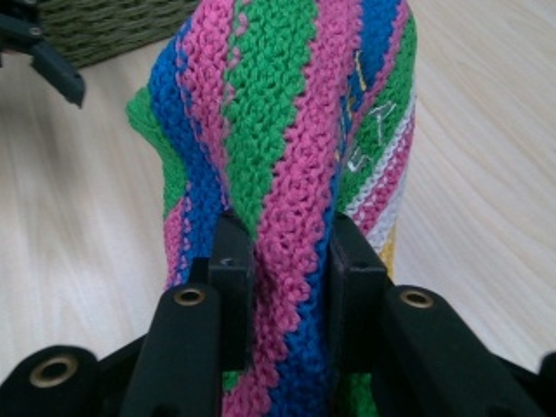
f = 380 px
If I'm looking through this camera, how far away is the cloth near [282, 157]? approximately 8.6 centimetres
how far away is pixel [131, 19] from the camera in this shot approximately 30.7 centimetres
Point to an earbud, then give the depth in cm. not in frame
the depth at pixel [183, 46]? approximately 9.1 centimetres
